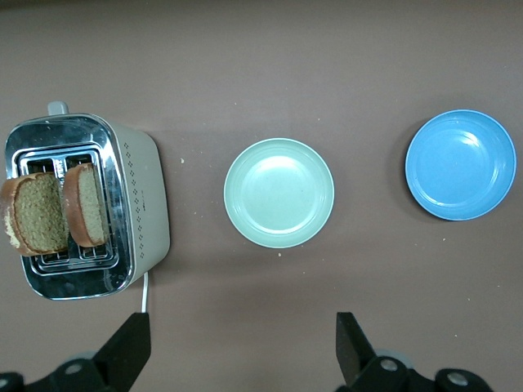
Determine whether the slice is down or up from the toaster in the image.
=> down
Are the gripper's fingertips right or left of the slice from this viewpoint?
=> right
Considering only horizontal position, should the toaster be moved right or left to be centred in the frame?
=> right
